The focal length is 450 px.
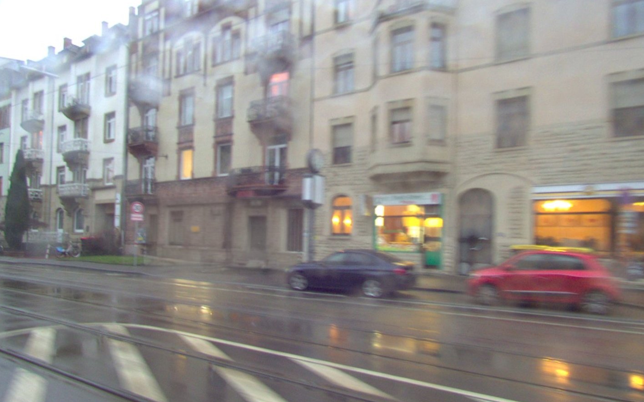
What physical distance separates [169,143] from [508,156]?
21.1 metres

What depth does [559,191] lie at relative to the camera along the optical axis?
1768 cm

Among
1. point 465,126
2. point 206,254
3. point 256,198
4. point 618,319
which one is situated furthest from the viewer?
point 206,254

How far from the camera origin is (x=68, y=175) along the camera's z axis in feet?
119

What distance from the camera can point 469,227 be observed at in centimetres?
1940

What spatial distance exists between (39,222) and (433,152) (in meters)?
35.7

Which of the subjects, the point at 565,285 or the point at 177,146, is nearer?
the point at 565,285

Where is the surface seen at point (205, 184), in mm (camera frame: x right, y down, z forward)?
(-7315, -978, 27863)

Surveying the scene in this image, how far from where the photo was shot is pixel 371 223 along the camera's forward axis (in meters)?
21.5

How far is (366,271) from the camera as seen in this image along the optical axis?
14169 millimetres

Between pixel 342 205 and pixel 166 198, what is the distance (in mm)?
12362

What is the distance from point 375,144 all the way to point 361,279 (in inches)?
320

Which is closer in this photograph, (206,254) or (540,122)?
(540,122)

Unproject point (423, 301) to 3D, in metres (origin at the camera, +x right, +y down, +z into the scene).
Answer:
(2.99, 2.90, 13.54)

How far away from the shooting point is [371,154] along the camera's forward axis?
69.8 feet

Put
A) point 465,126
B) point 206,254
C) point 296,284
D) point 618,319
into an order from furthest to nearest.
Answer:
point 206,254
point 465,126
point 296,284
point 618,319

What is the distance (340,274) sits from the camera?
48.0 ft

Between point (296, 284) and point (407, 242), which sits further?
point (407, 242)

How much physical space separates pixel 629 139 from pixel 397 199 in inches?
334

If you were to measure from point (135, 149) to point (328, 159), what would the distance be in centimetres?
1564

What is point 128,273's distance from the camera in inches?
800

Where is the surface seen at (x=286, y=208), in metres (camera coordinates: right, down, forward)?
(-1.96, 0.39, 24.50)

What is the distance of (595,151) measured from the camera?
1720cm
